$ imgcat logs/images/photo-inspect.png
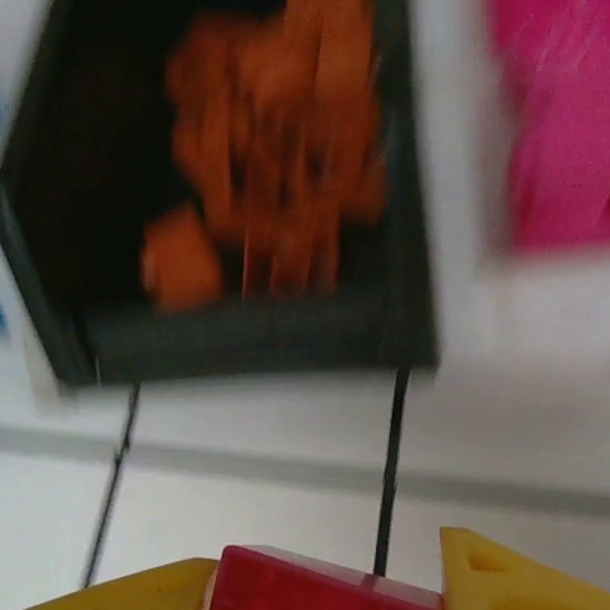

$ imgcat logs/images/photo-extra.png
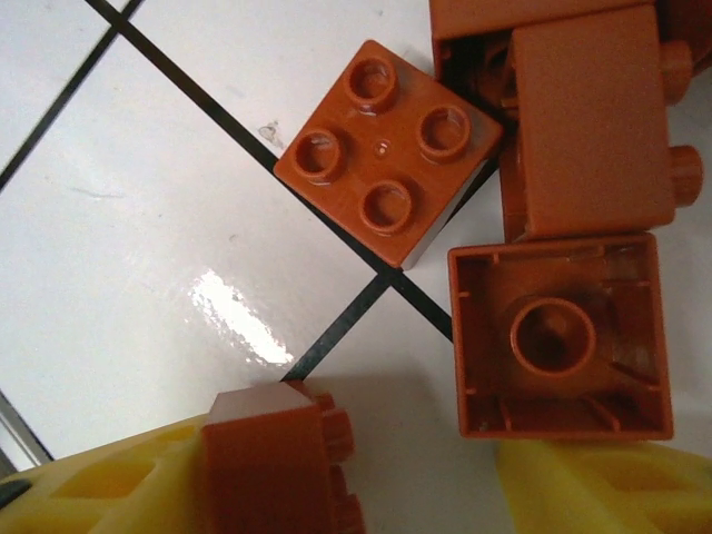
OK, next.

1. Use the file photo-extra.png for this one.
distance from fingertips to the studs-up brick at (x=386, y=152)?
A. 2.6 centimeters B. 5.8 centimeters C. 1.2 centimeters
B.
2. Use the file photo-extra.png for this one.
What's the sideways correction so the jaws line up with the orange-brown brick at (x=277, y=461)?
1.5 centimeters left.
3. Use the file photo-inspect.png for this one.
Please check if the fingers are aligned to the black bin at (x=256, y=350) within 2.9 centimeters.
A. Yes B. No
A.
